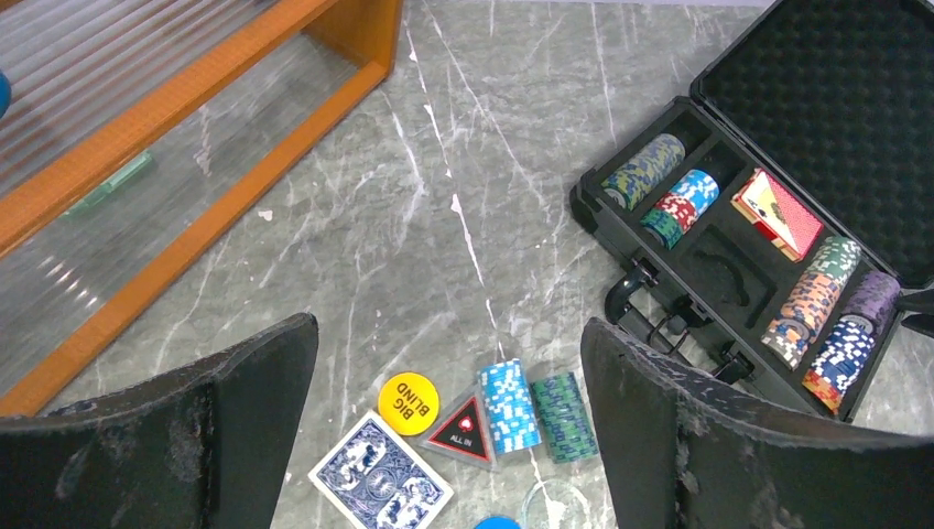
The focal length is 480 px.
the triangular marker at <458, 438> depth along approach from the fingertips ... 2 in
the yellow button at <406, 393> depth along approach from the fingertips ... 3 in
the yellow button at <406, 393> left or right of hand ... left
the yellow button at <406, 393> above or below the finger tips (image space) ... below
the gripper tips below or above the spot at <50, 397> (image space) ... above
